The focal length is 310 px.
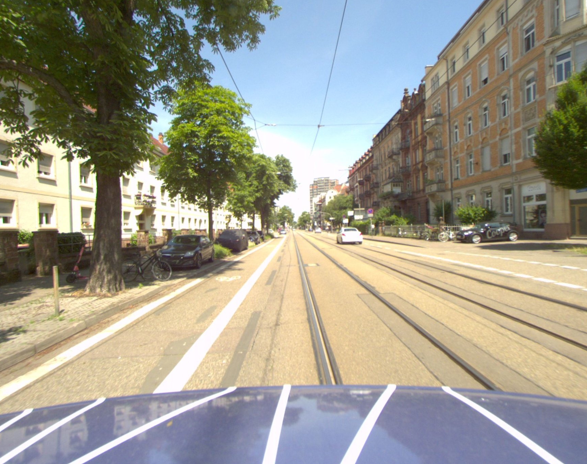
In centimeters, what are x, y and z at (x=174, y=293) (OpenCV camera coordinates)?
(-334, 170, 860)

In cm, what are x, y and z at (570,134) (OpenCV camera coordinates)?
(1272, -446, 1452)

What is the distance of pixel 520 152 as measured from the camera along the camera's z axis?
77.3 feet

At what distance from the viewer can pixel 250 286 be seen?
902cm

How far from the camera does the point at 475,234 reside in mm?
21269

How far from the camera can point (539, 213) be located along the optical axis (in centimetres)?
2429

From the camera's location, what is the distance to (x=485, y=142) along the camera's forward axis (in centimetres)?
2798

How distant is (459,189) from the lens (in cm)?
3235

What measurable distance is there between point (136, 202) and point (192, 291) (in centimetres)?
2399

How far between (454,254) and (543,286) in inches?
336

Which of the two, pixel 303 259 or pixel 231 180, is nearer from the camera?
pixel 303 259

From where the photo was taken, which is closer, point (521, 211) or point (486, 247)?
point (486, 247)

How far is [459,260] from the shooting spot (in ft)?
42.6

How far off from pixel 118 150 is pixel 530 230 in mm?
26856

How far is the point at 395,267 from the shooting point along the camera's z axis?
11.7 metres

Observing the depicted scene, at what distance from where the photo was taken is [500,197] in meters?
26.2

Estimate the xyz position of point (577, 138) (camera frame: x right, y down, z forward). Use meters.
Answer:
(12.49, -4.09, 13.90)

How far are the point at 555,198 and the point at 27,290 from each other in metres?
27.8

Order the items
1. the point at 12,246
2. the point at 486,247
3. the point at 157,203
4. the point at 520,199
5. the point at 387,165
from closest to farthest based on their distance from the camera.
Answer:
the point at 12,246 → the point at 486,247 → the point at 520,199 → the point at 157,203 → the point at 387,165

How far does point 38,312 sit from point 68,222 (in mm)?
16695

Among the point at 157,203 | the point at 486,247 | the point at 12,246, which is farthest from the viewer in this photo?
the point at 157,203

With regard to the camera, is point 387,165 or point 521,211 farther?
point 387,165

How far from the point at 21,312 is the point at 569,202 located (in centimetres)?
2740
